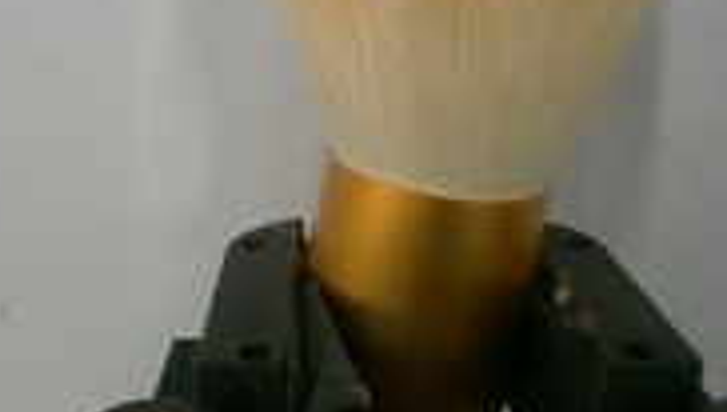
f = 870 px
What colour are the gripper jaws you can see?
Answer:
Black or very dark grey
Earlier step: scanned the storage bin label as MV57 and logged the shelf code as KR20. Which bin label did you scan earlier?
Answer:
MV57
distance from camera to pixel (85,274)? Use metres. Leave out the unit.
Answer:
0.126
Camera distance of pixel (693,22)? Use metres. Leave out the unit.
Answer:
0.115
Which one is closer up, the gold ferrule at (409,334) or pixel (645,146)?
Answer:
gold ferrule at (409,334)
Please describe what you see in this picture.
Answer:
A brush with pale, soft bristles and a gold-coloured base is held upright between two dark gripper jaws against a plain light grey background.
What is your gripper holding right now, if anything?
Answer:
It is holding a fluffy brush by its shiny base, between the two jaws.
